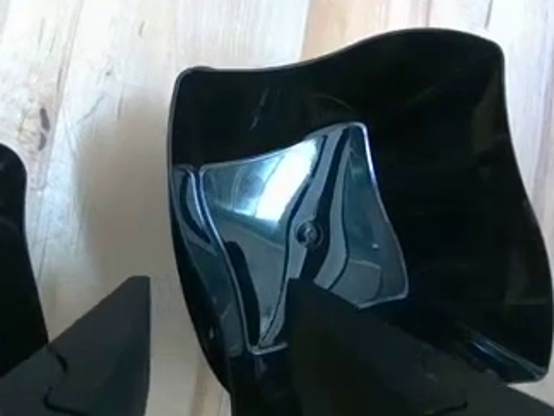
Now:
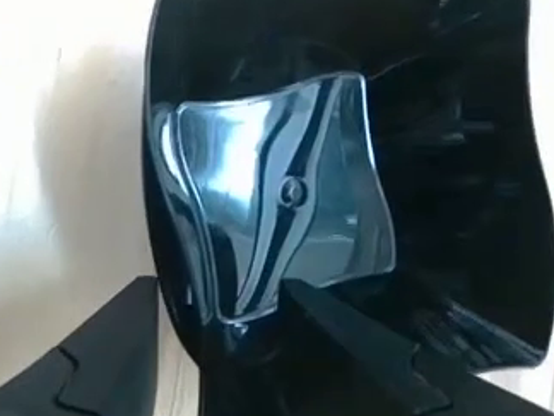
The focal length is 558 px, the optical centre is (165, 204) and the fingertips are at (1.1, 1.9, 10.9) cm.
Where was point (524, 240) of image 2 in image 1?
[519, 264]
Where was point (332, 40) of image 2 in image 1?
[336, 95]
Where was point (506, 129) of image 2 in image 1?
[492, 164]
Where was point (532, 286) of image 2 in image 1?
[531, 306]
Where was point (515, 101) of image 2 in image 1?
[498, 139]
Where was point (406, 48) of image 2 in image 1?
[400, 100]
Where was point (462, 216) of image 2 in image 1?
[462, 245]
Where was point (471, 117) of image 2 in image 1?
[460, 156]
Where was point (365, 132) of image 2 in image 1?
[370, 175]
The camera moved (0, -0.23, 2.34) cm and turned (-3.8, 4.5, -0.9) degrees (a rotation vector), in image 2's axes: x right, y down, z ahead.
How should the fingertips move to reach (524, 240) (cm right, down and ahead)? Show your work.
Match in image 1: (519, 264)
Lens distortion: small
Without the rotation = (519, 264) rotated by (3.8, -4.5, 0.9) degrees = (458, 230)
Disparity in x = 458 − 524 = -66 px
Pixels from centre = 458 − 165 = 293 px
Depth = (focal length × move right − pixels from centre × move ahead) / disparity = (558 × 0 − 293 × 2.34) / (-66) = (0 − 685.62) / (-66) = -685.62 / (-66) = 10.4 cm
Right of the camera = (x − centre x) × depth / focal length = (524 − 165) × 10.4 / 558 = 6.7 cm
Down from the camera = (y − centre y) × depth / focal length = (240 − 204) × 10.4 / 558 = 0.7 cm
From the fingertips = (right, down, depth) − fingertips = (6.7, 0.7, 10.4) − (1.1, 1.9, 10.9) = (5.6, -1.2, -0.5) cm
Between the fingers? no
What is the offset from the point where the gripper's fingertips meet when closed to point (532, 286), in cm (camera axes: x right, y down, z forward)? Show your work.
Match in image 1: (531, 306)
Lens distortion: small
Without the rotation = (531, 306) rotated by (3.8, -4.5, 0.9) degrees = (467, 269)
Disparity in x = 467 − 532 = -65 px
Pixels from centre = 467 − 165 = 302 px
Depth = (focal length × move right − pixels from centre × move ahead) / disparity = (558 × 0 − 302 × 2.34) / (-65) = (0 − 706.68) / (-65) = -706.68 / (-65) = 10.9 cm
Right of the camera = (x − centre x) × depth / focal length = (532 − 165) × 10.9 / 558 = 7.2 cm
Down from the camera = (y − centre y) × depth / focal length = (286 − 204) × 10.9 / 558 = 1.6 cm
From the fingertips = (right, down, depth) − fingertips = (7.2, 1.6, 10.9) − (1.1, 1.9, 10.9) = (6.1, -0.3, 0.0) cm
Between the fingers? no
